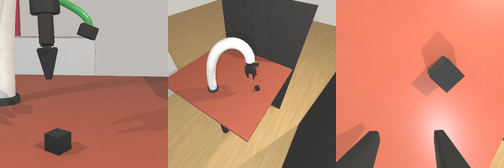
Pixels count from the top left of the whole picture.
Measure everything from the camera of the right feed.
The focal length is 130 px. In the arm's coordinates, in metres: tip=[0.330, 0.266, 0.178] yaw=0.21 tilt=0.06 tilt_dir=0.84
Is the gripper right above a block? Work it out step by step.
Block: at (445, 74)
Spot straight below the gripper: (409, 79)
Offset right in the picture ≈ 0.050 m
Offset up in the picture ≈ 0.019 m
Picture right, in the arm's axes = (cos(yaw), sin(yaw)) = (cos(0.21), sin(0.21)) = (0.978, 0.208)
Picture up, in the arm's axes = (-sin(yaw), cos(yaw)) = (-0.208, 0.978)
Move = offset right × picture right + offset up × picture up = 0.050 × (0.978, 0.208) + 0.019 × (-0.208, 0.978) = (0.045, 0.029) m
New position = tip + move = (0.330, 0.266) + (0.045, 0.029) = (0.375, 0.295) m
Distance to move = √(0.045² + 0.029²) = 0.054 m
Lined up (within 0.02 m)? 0.054 ≥ 0.02, so no
